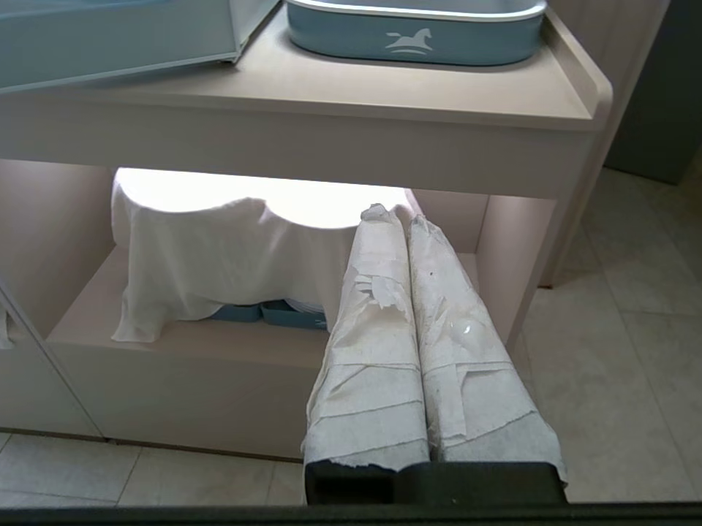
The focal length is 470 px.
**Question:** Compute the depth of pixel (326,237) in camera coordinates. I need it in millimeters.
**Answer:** 748 millimeters

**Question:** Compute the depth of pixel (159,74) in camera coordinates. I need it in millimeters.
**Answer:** 549 millimeters

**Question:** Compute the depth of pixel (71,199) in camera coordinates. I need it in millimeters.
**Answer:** 933 millimeters

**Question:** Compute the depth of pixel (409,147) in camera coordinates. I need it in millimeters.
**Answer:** 530 millimeters

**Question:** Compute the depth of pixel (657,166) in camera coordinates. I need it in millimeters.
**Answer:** 1981 millimeters

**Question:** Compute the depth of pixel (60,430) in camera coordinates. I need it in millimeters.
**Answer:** 1135 millimeters

